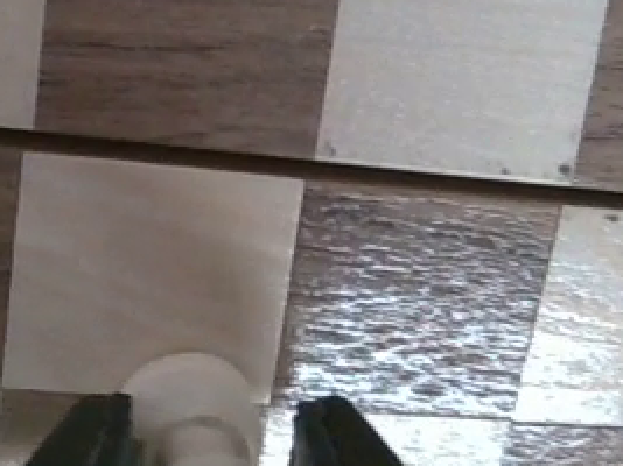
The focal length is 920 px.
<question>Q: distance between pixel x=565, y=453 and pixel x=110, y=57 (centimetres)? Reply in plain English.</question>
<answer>Around 7.5 centimeters, point to point.</answer>
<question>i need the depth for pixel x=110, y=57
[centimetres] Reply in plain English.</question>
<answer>About 9.2 centimeters from the camera.</answer>
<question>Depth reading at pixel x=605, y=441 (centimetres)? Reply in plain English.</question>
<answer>I'd estimate 12.3 centimeters.</answer>
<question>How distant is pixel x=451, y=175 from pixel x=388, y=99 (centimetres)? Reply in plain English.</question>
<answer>roughly 1.2 centimeters</answer>
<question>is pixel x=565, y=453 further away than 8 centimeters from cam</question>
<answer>Yep</answer>
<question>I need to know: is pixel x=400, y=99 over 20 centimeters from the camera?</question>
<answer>Nope</answer>
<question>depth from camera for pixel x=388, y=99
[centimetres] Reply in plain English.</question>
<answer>Close to 10.1 centimeters.</answer>
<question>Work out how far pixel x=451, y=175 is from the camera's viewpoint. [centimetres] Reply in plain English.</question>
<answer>10.6 centimeters or so.</answer>
